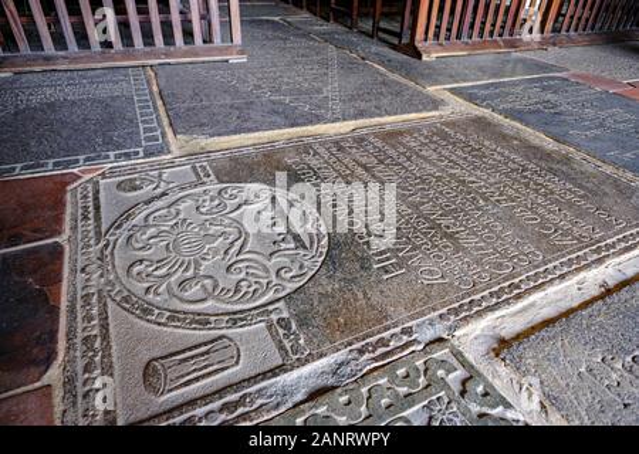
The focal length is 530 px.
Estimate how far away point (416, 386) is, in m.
1.18
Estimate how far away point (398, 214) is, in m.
1.71
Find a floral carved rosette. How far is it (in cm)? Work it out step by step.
Position in the image: (212, 253)
Edges: (110, 273), (325, 233)
Size in pixels = sqrt((325 - 110)^2 + (273 - 233)^2) = 219 px
Physical size: about 62.0 cm
Depth = focal length * physical size / size in pixels = 530 * 62.0 / 219 = 150.0 cm
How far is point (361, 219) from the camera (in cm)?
167.6
